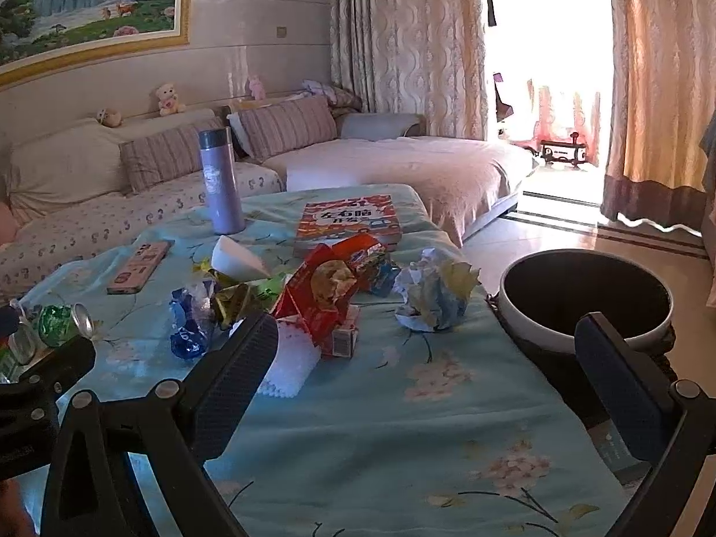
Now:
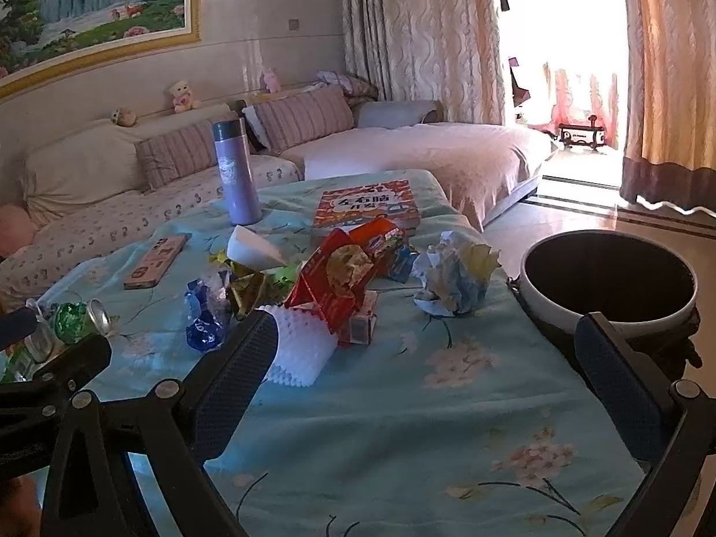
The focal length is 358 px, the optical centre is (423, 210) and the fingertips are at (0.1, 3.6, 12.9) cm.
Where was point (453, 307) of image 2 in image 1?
[433, 323]
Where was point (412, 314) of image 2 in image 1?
[393, 328]
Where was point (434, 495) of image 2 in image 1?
[416, 503]
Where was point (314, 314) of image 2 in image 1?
[298, 327]
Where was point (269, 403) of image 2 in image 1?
[252, 413]
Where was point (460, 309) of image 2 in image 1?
[440, 325]
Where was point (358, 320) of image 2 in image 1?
[341, 334]
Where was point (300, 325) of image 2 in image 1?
[285, 337]
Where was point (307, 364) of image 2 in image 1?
[291, 375]
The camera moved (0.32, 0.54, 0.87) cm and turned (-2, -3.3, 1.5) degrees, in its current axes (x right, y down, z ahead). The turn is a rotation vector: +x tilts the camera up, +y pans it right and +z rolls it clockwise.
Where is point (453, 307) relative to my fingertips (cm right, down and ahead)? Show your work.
Match in image 1: (433, 323)
Lens distortion: small
Without the rotation = (433, 323) rotated by (2, 3.3, -1.5) degrees = (456, 309)
Disparity in x = 456 - 453 = 3 px, too small to triangulate
Depth ≈ 31.6 cm
Right of the camera ≈ 2.7 cm
Down from the camera ≈ 8.8 cm
From the fingertips = (right, down, depth) - fingertips = (2.7, 8.8, 31.6) - (0.1, 3.6, 12.9) = (2.6, 5.2, 18.7) cm
Between the fingers? no
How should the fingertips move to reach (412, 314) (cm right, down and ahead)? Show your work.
Match in image 1: (393, 328)
Lens distortion: small
Without the rotation = (393, 328) rotated by (2, 3.3, -1.5) degrees = (417, 314)
Disparity in x = 417 - 412 = 5 px, too small to triangulate
Depth ≈ 34.6 cm
Right of the camera ≈ -1.2 cm
Down from the camera ≈ 10.3 cm
From the fingertips = (right, down, depth) - fingertips = (-1.2, 10.3, 34.6) - (0.1, 3.6, 12.9) = (-1.3, 6.7, 21.7) cm
Between the fingers? no
